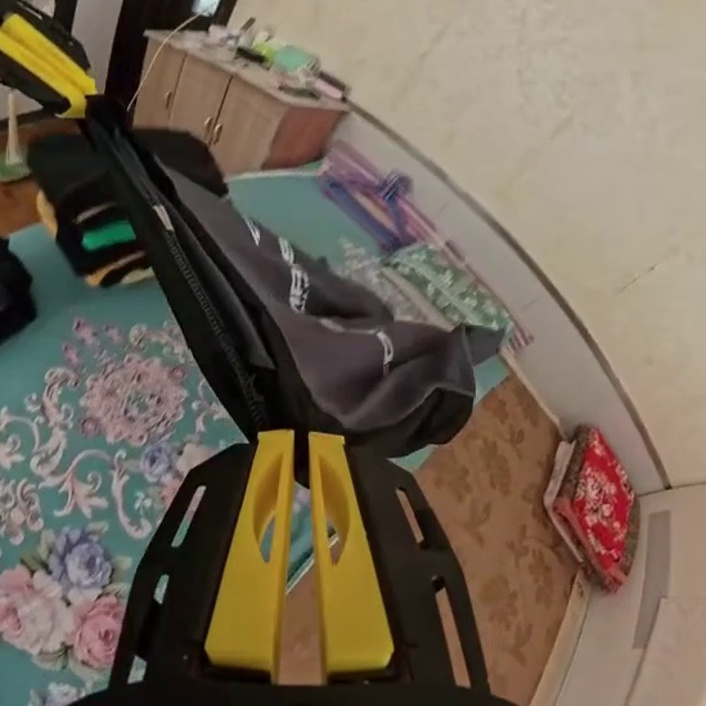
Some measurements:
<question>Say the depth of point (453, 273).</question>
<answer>The distance from the camera to point (453, 273) is 164.1 cm.</answer>
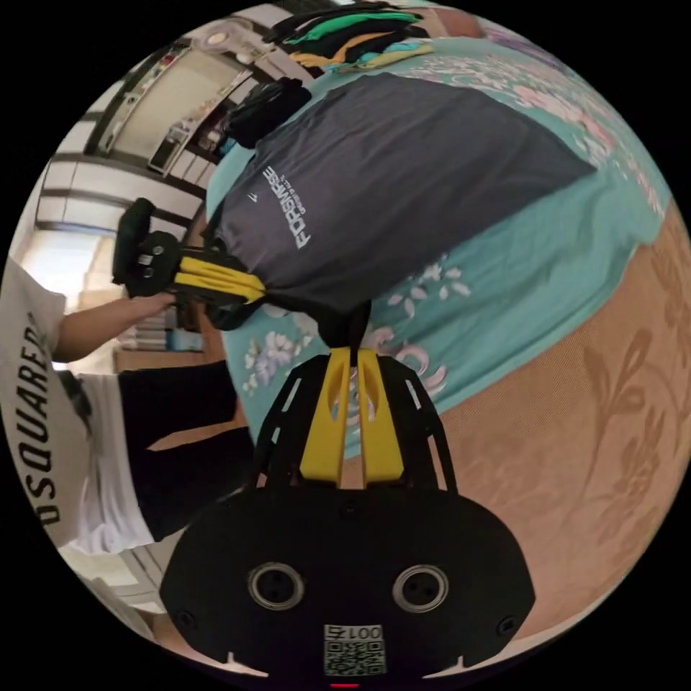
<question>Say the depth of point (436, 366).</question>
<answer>The distance from the camera to point (436, 366) is 22.5 cm.</answer>
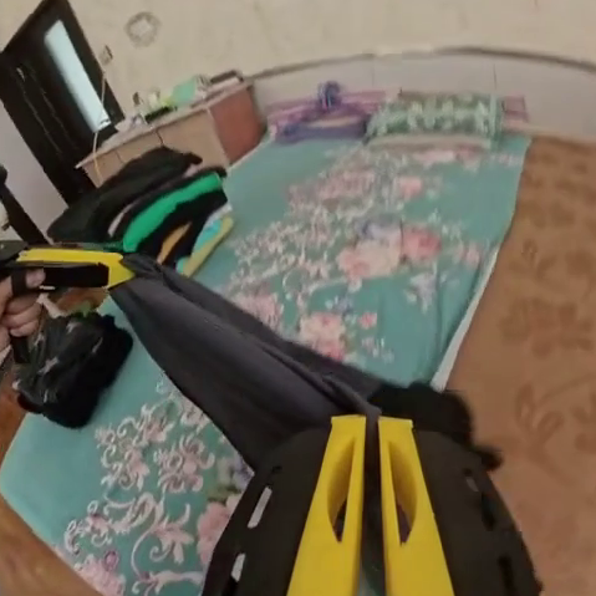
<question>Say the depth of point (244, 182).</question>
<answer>The distance from the camera to point (244, 182) is 167.1 cm.</answer>
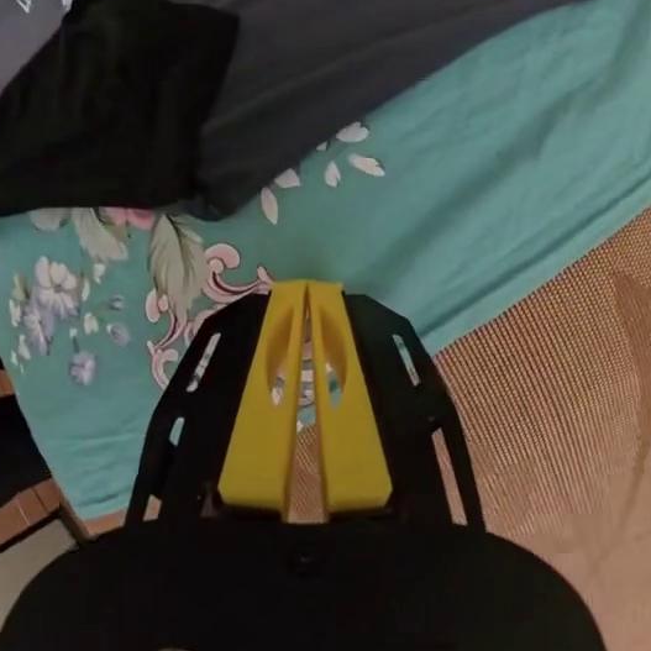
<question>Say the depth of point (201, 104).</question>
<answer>The distance from the camera to point (201, 104) is 19.7 cm.</answer>
